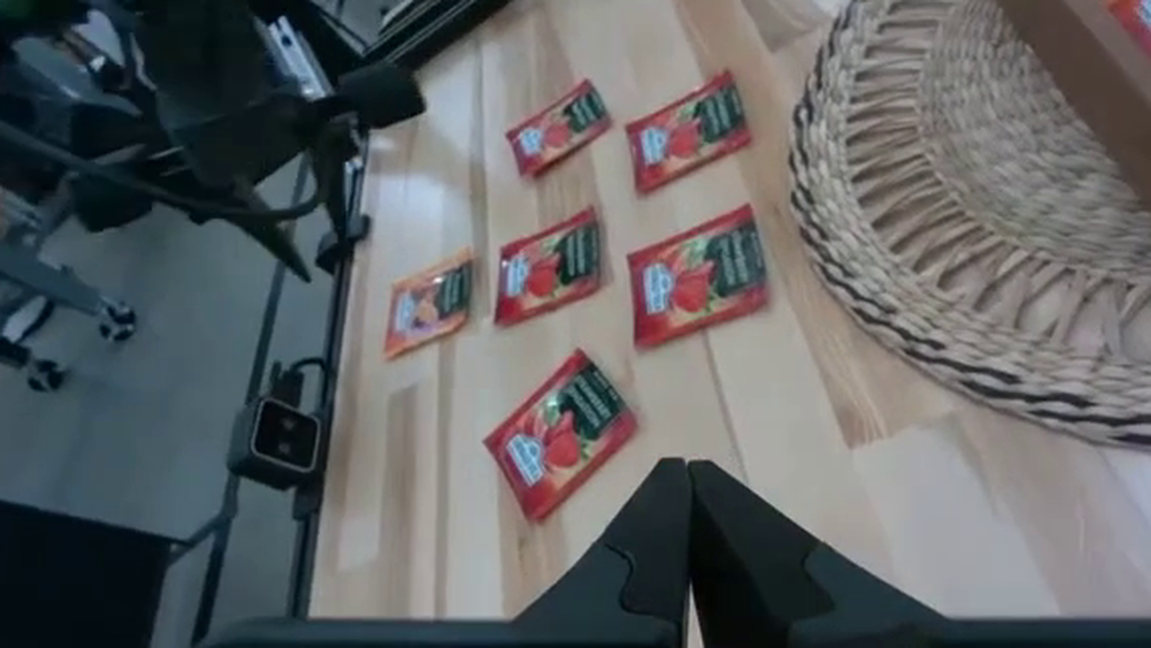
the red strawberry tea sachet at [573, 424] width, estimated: 7.3cm
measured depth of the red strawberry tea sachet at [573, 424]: 34.0cm
